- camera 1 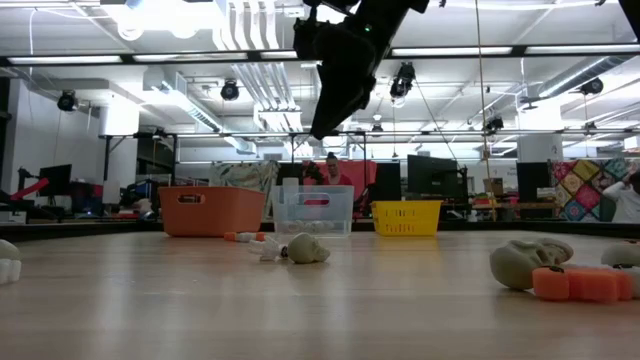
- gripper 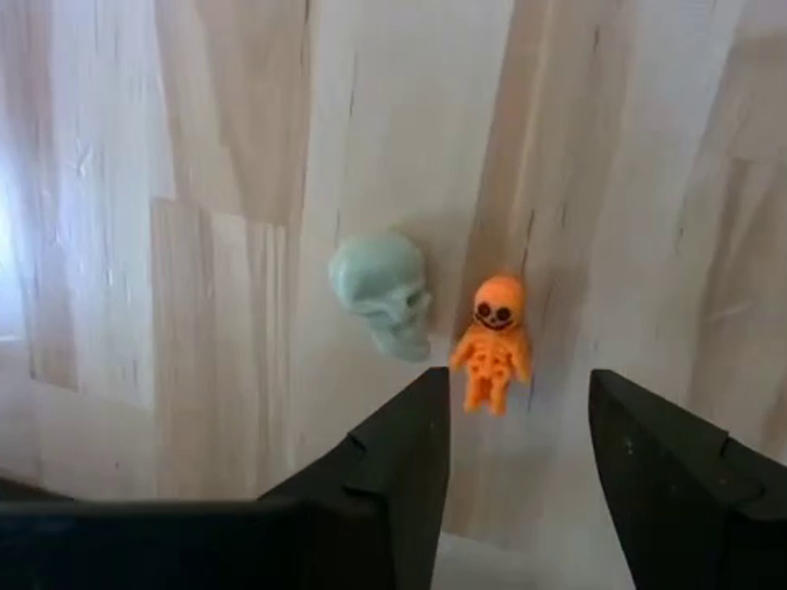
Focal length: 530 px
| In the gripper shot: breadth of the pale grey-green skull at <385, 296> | 2.1 cm |
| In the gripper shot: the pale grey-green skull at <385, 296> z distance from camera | 12.7 cm |
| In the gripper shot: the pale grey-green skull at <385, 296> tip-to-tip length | 3.1 cm |
